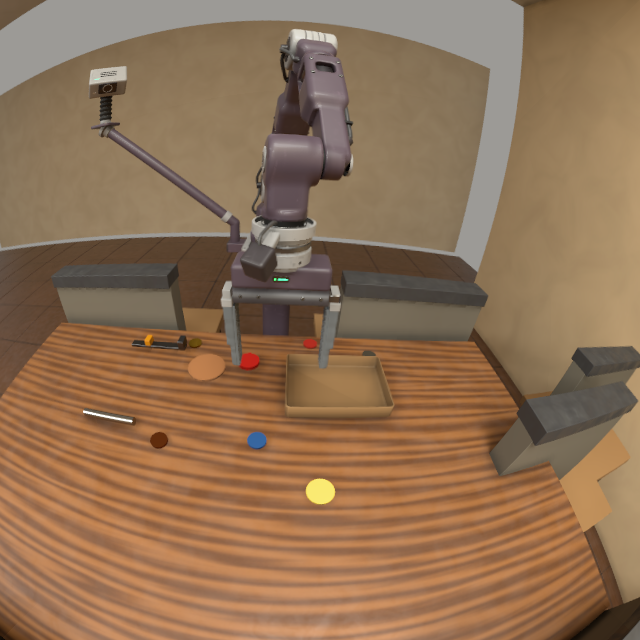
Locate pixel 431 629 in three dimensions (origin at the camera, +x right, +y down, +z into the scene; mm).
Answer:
(158, 440, 227)

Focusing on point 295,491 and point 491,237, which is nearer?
point 295,491

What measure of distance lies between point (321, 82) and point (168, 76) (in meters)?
4.130

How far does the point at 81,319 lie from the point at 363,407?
0.892 meters

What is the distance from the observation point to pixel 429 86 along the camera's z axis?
9.240ft

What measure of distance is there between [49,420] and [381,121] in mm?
4095

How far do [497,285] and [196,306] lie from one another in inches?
94.80

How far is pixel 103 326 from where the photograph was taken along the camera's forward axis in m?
0.719

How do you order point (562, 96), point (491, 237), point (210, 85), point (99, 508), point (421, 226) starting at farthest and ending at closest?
point (421, 226)
point (210, 85)
point (491, 237)
point (562, 96)
point (99, 508)

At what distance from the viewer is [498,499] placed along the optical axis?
0.412 metres

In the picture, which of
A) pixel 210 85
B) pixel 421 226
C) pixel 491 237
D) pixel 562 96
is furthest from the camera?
pixel 421 226

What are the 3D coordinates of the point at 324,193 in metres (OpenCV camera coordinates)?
(0.059, -1.669, 3.638)

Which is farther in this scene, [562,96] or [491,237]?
[491,237]

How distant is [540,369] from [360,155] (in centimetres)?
319.9

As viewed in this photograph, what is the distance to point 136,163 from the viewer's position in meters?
3.105

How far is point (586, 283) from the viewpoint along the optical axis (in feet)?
3.833

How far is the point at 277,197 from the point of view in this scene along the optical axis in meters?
0.266

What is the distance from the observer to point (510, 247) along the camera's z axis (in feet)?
6.098

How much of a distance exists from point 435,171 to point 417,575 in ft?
14.026

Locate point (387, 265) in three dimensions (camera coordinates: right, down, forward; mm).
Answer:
(786, -635, 3326)

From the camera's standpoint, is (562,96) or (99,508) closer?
(99,508)

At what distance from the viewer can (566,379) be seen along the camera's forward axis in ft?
2.026

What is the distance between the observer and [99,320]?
0.741 metres
